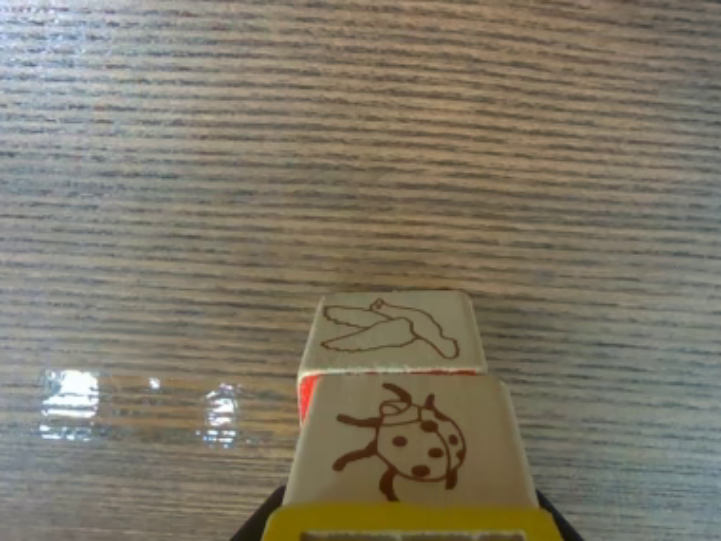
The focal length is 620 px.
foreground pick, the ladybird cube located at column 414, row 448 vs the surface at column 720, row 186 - the ladybird cube located at column 414, row 448
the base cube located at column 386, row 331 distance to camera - 10.6 cm
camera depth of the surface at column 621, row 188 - 11.2 cm
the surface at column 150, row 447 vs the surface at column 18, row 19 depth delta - 3.2 cm
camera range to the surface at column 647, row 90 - 10.5 cm
